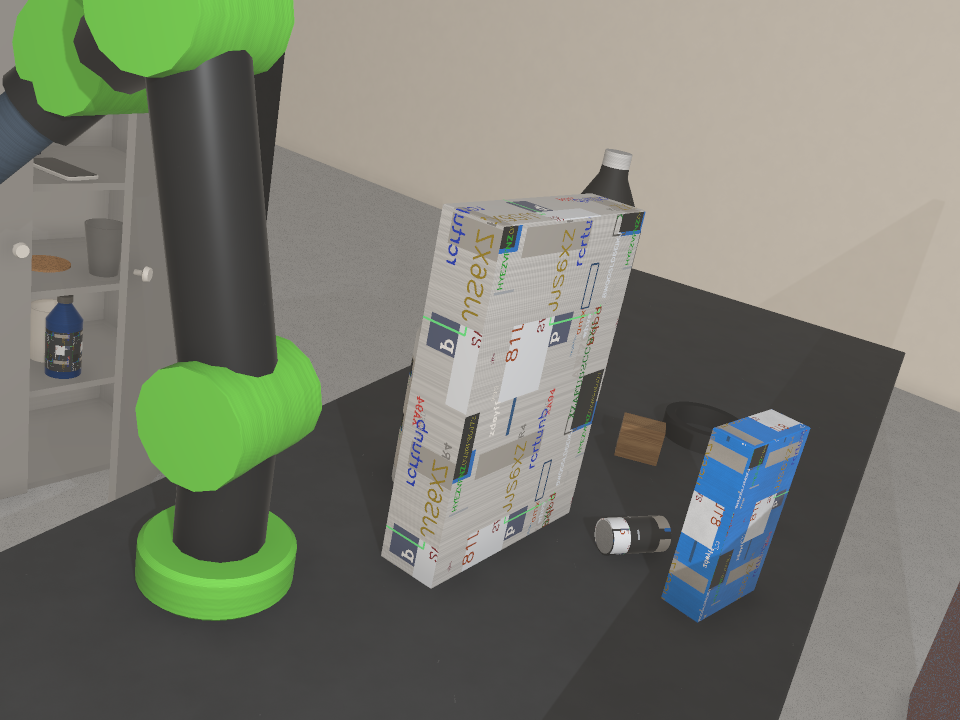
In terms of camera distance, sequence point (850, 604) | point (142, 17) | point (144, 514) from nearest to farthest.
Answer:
point (142, 17), point (144, 514), point (850, 604)

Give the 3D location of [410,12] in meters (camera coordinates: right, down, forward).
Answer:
(-0.364, -1.822, 4.945)

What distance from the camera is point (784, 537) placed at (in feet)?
3.08

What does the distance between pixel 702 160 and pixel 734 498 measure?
3.48 m

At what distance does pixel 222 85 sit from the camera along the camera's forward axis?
0.58 meters

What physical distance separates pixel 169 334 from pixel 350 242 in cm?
219.0

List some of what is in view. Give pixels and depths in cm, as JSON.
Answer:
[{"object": "block", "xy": [640, 439], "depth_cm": 103.0}, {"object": "box", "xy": [734, 512], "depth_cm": 73.6}]

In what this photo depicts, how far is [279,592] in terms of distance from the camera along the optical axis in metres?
0.69

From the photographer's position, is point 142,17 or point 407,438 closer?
point 142,17

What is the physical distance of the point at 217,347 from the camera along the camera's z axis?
615 millimetres

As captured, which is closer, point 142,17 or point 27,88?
point 142,17

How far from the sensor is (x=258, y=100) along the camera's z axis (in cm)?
269.3

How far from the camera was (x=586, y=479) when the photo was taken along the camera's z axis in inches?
38.38

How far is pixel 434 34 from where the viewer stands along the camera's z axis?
486.0 centimetres

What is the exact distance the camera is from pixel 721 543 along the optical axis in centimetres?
74.6

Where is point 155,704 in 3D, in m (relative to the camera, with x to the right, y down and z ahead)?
(-0.200, 0.213, 0.582)

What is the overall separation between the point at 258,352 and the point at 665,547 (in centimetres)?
42.4

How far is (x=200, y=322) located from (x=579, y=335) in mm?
316
